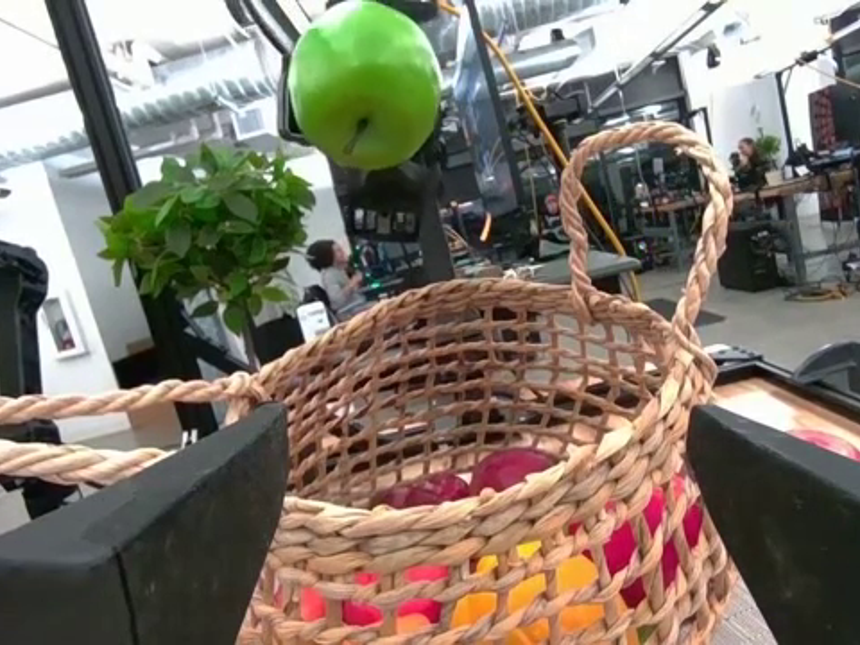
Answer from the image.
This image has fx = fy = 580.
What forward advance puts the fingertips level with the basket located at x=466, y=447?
12.7 inches
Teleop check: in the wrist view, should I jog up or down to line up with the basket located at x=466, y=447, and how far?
down by 8.2 inches
